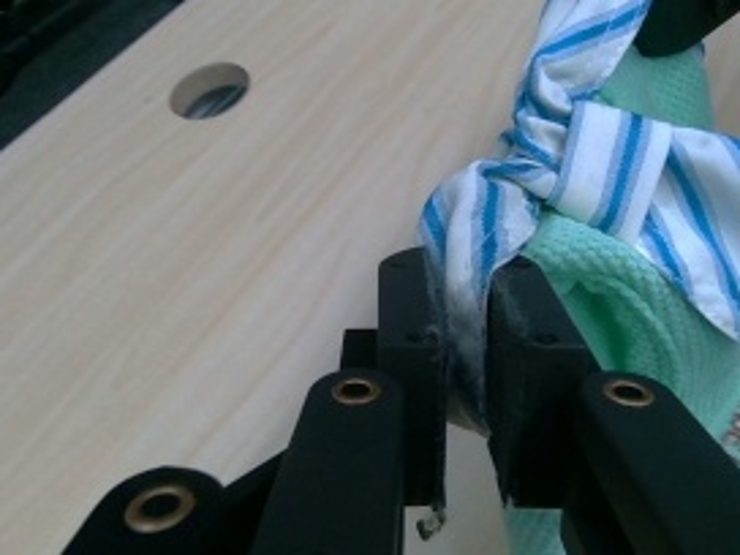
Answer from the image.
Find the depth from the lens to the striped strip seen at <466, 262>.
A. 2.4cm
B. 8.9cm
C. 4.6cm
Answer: B
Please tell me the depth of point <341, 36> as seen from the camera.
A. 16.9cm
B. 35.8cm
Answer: B
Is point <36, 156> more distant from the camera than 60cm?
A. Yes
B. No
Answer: B
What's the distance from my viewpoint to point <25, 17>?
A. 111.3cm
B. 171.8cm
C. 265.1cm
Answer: B
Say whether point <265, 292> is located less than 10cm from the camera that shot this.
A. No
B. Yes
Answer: A
